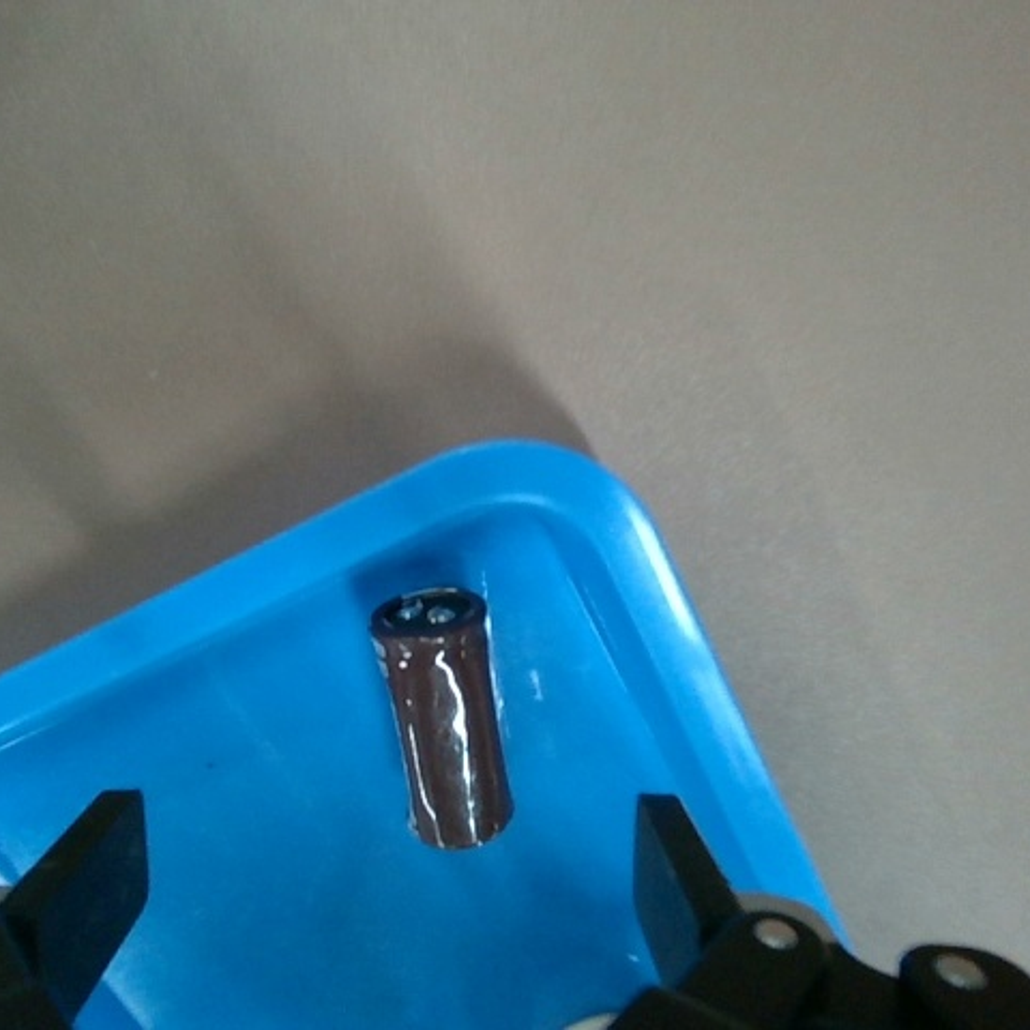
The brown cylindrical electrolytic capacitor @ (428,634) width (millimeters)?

24 millimeters

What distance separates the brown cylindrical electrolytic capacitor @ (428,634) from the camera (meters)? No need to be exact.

0.20 meters

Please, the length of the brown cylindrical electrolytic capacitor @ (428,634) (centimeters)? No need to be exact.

7 centimeters

